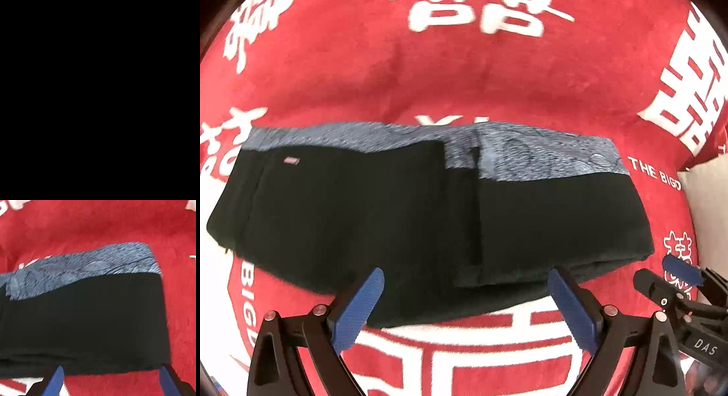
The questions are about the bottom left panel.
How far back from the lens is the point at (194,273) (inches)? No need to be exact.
Its depth is about 8 inches.
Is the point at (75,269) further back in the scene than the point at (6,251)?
no
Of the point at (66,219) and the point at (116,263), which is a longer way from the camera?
The farther one is the point at (66,219).
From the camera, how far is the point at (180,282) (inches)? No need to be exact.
It's about 8 inches away.
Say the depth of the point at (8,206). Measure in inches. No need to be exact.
About 9 inches.
